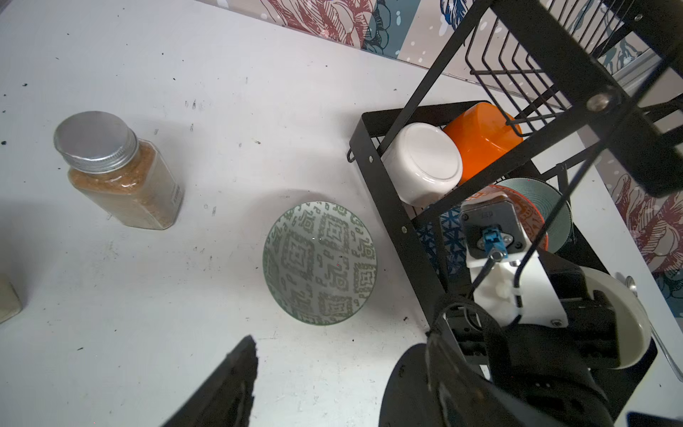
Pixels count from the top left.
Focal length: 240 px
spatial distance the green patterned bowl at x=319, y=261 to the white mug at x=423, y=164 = 17.3 cm
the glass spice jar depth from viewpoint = 18.6 cm
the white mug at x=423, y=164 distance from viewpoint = 30.8 cm
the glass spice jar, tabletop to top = 11.5 cm
